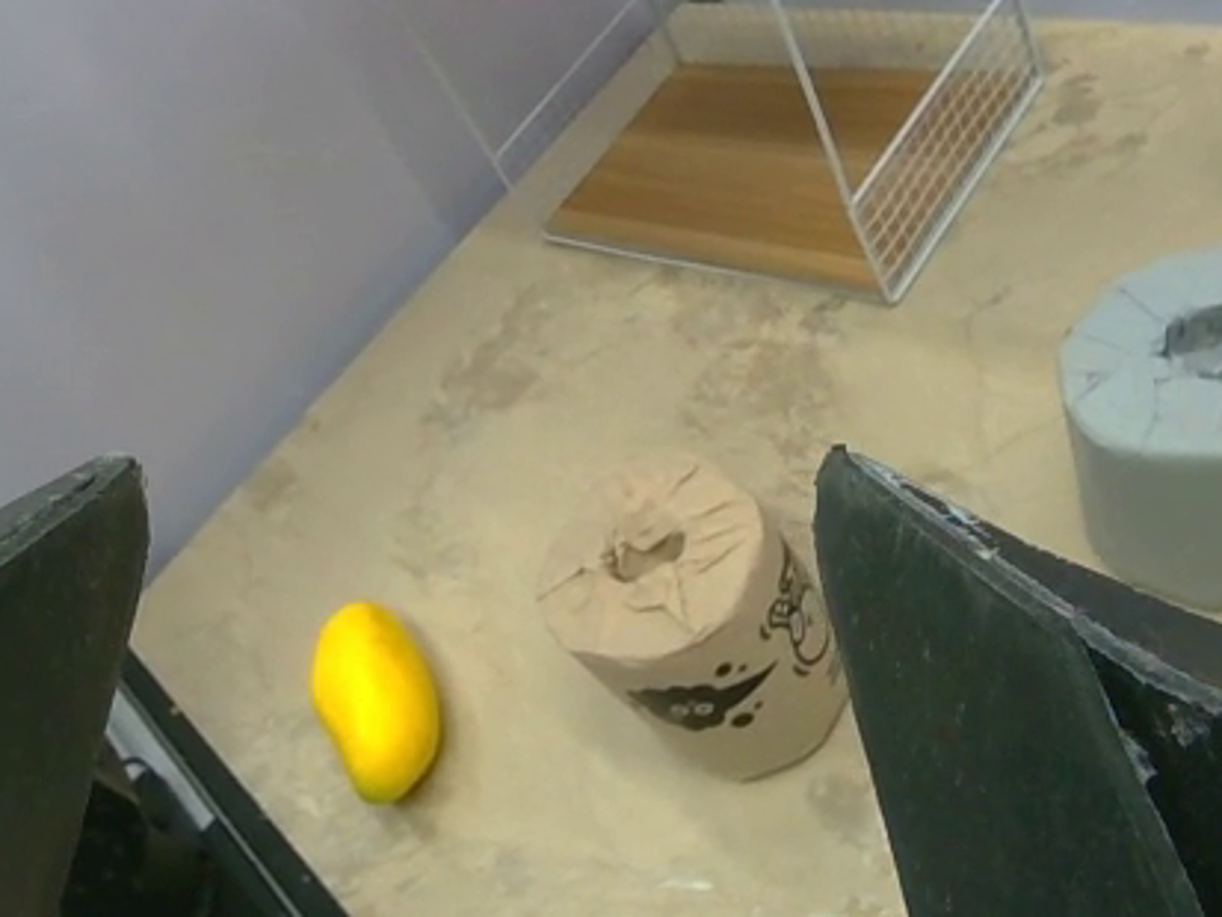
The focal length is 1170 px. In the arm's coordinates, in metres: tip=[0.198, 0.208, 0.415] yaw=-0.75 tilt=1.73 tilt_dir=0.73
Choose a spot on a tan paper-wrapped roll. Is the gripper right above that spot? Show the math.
Tan paper-wrapped roll: at (682, 599)
Going straight down, the gripper lands: below the picture
Gap right in the picture ~ -0.067 m
Gap up in the picture ~ 0.193 m
Picture right, in the arm's axes = (cos(yaw), sin(yaw)) = (cos(-0.75), sin(-0.75)) = (0.732, -0.682)
Picture up, in the arm's axes = (-sin(yaw), cos(yaw)) = (0.682, 0.732)
Move = gap right * picture right + gap up * picture up = -0.067 * (0.732, -0.682) + 0.193 * (0.682, 0.732) = (0.083, 0.187) m
Target = tip + move = (0.198, 0.208) + (0.083, 0.187) = (0.281, 0.395) m
Distance to move = sqrt(0.083**2 + 0.187**2) = 0.205 m
Lined up (within 0.02 m)? 0.205 >= 0.02, so no
